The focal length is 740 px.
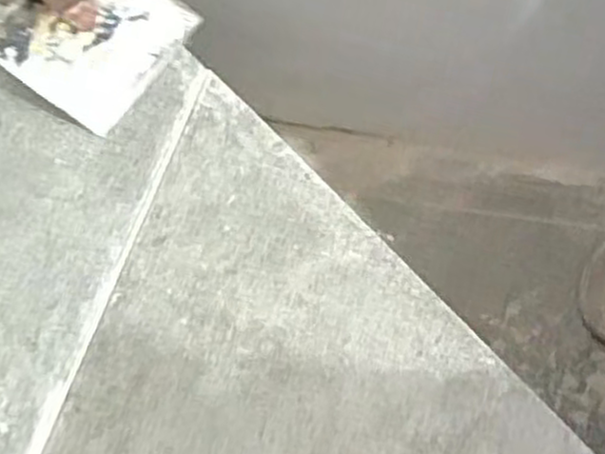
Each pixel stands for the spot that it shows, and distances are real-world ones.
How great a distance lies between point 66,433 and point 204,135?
167mm

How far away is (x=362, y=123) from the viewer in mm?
671

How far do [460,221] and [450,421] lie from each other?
33.3 cm

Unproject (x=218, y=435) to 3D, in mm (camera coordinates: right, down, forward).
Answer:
(-36, 92, 339)

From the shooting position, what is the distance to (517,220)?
2.075 feet

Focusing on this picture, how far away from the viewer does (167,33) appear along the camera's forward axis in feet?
1.487

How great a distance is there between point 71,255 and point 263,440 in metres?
0.141

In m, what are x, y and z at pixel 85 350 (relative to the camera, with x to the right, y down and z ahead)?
(-0.102, 0.059, 0.371)

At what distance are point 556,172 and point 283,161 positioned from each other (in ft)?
1.094

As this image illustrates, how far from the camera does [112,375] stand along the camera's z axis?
36.1 centimetres

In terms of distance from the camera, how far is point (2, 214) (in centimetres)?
41.2

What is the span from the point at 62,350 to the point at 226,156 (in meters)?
0.128

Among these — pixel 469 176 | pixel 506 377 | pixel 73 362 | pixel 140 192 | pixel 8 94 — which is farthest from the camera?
pixel 469 176

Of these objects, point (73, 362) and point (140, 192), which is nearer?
point (73, 362)

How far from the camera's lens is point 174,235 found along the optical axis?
1.285 feet

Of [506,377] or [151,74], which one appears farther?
[151,74]

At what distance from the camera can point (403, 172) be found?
66.9cm

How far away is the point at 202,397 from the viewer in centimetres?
34.8

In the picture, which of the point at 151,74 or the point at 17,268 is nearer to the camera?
the point at 17,268

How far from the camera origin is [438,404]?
1.092ft

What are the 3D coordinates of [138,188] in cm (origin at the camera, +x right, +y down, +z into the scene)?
(-8.6, -2.1, 40.9)

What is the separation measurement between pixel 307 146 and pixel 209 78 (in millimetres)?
256

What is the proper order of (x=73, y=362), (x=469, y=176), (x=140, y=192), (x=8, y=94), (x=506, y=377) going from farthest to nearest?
1. (x=469, y=176)
2. (x=8, y=94)
3. (x=140, y=192)
4. (x=73, y=362)
5. (x=506, y=377)
